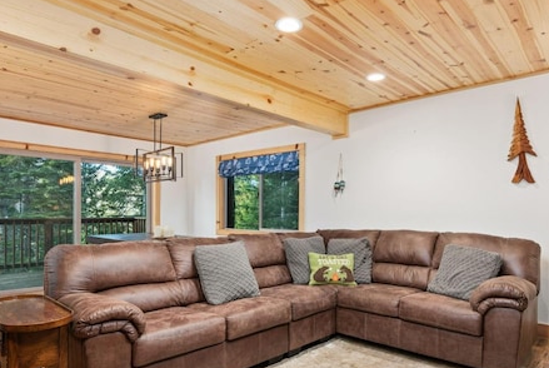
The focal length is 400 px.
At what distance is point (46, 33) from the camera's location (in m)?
2.51

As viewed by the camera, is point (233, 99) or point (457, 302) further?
point (233, 99)

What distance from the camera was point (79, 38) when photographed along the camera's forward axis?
2.65 metres

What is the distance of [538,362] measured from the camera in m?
2.91

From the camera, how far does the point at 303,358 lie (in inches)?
123

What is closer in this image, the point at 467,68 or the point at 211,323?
the point at 211,323

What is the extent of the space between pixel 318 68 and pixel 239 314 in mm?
2219

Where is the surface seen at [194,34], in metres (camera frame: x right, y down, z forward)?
(-0.57, -1.08, 3.00)

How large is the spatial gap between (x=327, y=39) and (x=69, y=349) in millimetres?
2670

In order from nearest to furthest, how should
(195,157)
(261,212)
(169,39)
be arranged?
(169,39), (261,212), (195,157)

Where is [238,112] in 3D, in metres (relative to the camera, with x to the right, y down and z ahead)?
(-0.44, -0.88, 5.04)

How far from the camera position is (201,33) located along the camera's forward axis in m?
2.98

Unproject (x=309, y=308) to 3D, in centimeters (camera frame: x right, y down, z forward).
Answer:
(30, 105, 327)

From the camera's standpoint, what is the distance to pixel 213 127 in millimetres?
5981

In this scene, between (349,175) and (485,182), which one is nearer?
(485,182)

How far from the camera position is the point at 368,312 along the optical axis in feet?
10.9

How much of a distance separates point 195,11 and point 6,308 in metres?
2.06

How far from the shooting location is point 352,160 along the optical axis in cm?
497

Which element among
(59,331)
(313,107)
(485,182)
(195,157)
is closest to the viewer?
(59,331)

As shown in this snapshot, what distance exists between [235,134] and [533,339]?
190 inches

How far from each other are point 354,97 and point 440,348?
271cm

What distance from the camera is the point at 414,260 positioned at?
3727mm

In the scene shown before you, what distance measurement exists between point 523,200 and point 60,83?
4.55m
